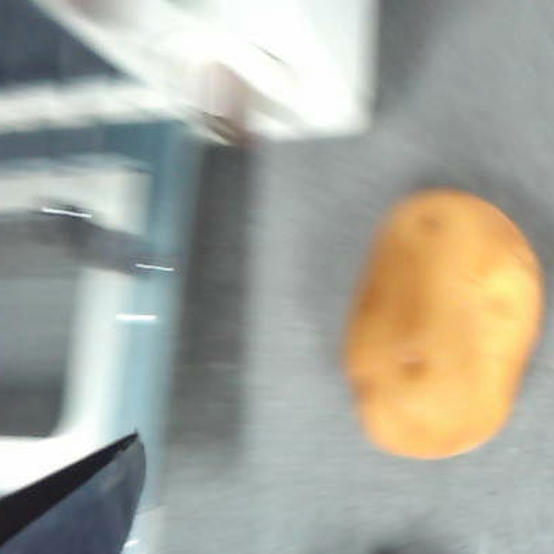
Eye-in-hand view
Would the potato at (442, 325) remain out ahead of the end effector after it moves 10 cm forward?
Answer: No.
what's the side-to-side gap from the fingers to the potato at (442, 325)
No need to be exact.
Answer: 2 cm right.
